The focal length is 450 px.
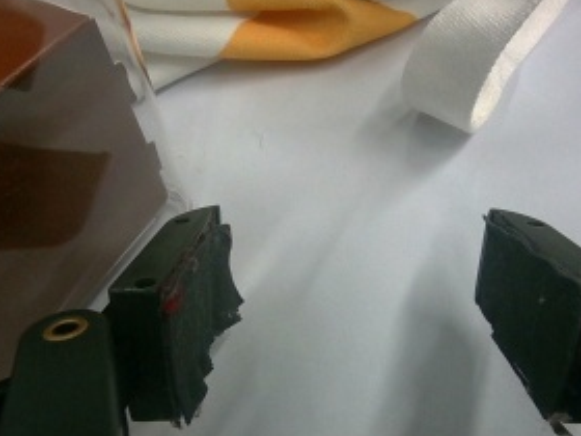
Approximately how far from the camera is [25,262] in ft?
0.295

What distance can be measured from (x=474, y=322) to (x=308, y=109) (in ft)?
0.287

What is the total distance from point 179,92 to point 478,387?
0.132 metres

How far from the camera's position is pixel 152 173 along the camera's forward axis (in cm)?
11.7

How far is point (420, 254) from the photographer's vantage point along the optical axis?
0.401 feet

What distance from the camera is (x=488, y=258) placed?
0.088 meters

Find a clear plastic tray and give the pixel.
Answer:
(133, 92)

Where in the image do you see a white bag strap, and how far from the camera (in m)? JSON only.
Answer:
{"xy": [482, 63], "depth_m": 0.104}

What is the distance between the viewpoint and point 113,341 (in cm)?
6.2

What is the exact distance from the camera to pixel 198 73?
6.57 inches

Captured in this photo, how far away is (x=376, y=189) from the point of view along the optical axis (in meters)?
0.135

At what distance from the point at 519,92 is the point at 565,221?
0.055 meters

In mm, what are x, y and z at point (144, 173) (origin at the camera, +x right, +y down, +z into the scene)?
(-36, -11, 113)

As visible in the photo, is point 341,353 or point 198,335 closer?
point 198,335

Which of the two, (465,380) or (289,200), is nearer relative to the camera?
(465,380)

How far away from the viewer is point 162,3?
14.8cm

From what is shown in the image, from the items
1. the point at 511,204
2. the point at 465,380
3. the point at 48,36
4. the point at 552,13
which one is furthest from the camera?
the point at 552,13

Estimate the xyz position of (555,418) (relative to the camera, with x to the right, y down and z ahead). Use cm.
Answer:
(4.3, 3.2, 7.0)
